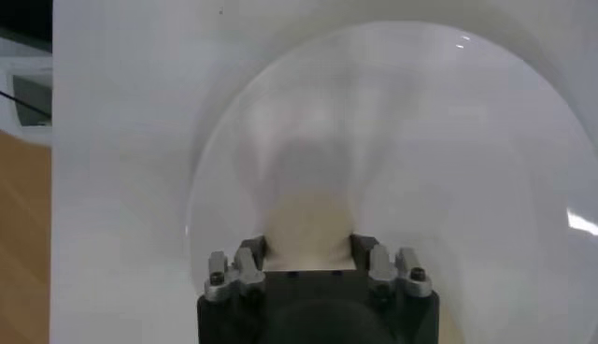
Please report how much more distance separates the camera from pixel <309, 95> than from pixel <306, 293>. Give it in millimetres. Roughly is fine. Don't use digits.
eighty-eight millimetres
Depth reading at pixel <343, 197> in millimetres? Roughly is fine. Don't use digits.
two hundred forty-seven millimetres
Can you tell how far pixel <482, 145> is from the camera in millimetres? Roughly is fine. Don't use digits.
two hundred forty-six millimetres
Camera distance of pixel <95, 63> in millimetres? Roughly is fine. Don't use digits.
two hundred fifty-one millimetres
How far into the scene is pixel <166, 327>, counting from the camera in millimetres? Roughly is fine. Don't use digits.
two hundred forty-nine millimetres
